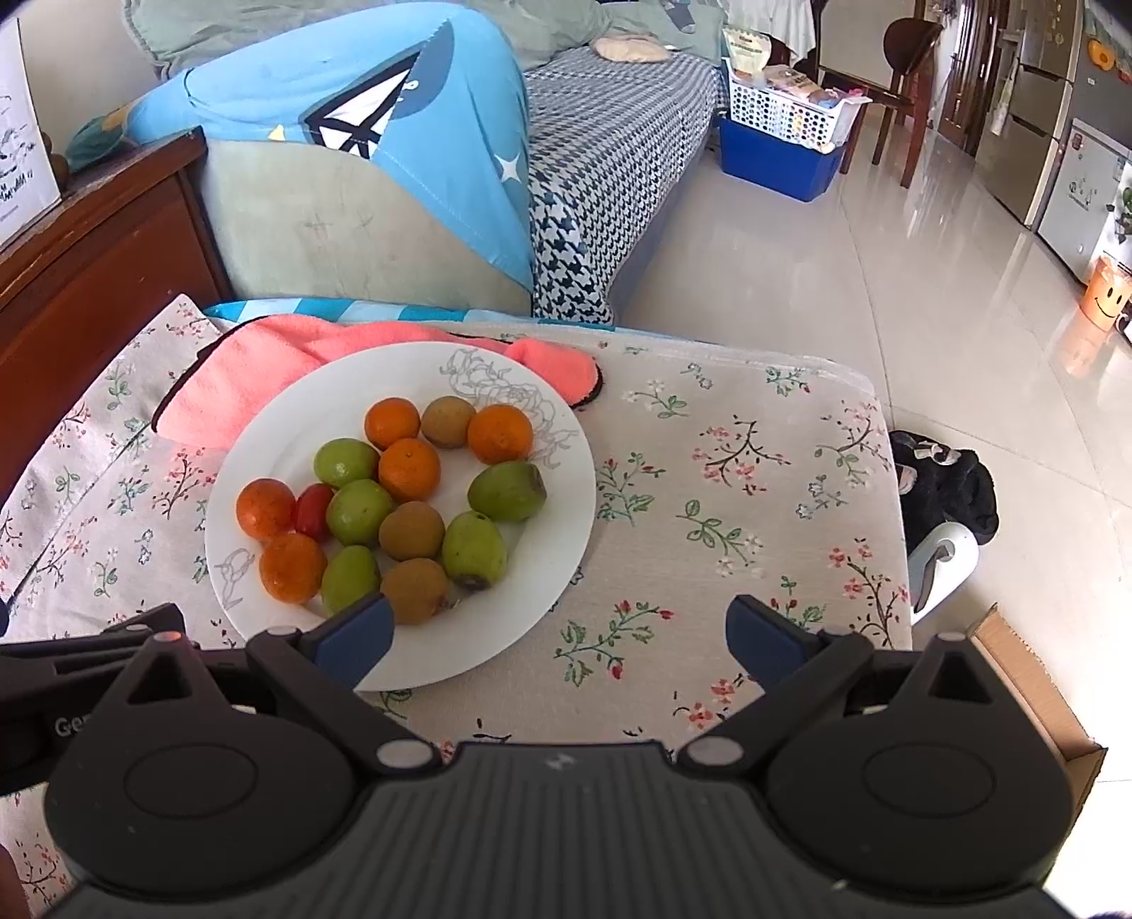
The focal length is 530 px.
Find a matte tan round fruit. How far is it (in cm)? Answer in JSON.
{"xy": [410, 531], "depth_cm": 21.9}
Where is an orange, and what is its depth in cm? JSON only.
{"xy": [501, 435], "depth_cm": 24.7}
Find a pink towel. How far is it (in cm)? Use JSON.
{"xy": [245, 368], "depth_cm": 29.8}
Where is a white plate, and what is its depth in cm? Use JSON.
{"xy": [324, 406], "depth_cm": 28.4}
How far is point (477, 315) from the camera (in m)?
0.376
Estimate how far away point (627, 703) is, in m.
0.199
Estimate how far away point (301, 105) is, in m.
0.275
